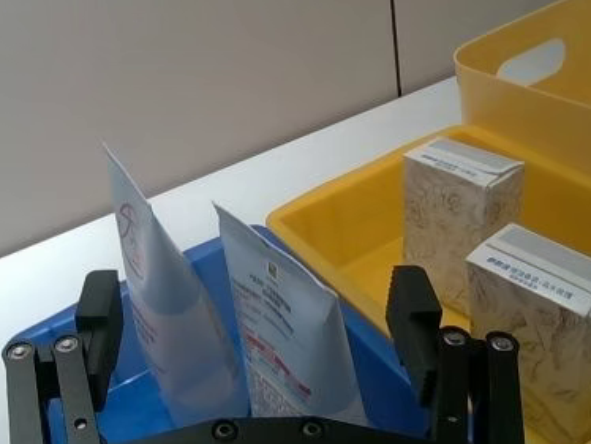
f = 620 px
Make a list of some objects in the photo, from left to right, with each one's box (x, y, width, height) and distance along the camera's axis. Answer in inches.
1. white plastic tube: [107, 150, 143, 277]; 10.6 in
2. patterned cardboard box: [403, 139, 120, 175]; 13.7 in

